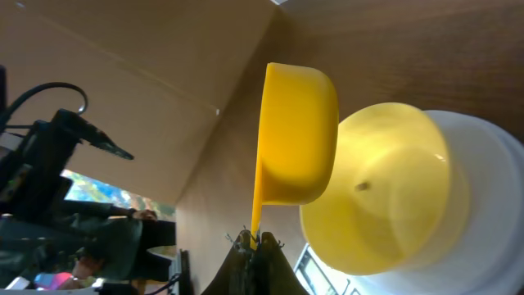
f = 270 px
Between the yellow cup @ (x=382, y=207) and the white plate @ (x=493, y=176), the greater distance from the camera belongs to the yellow cup.
